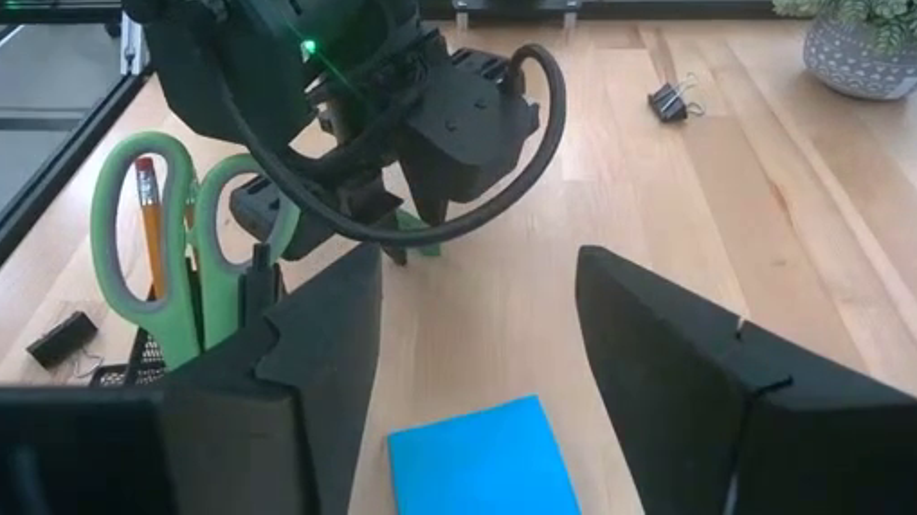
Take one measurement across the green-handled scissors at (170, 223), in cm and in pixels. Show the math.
Actual span ≈ 7.4 cm
Endpoints: (155, 339), (182, 144)
Apparent span = sqrt((182 - 155)^2 + (339 - 144)^2) = 197 px
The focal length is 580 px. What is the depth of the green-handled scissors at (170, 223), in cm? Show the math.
Distance from the camera = focal length * actual span / apparent span = 580 * 7.4 / 197 = 21.8 cm
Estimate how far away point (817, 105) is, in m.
0.47
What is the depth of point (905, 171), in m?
0.41
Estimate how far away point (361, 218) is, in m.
0.29
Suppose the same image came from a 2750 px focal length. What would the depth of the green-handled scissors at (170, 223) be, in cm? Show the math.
Distance from the camera = focal length * actual span / apparent span = 2750 * 7.4 / 197 = 103.3 cm
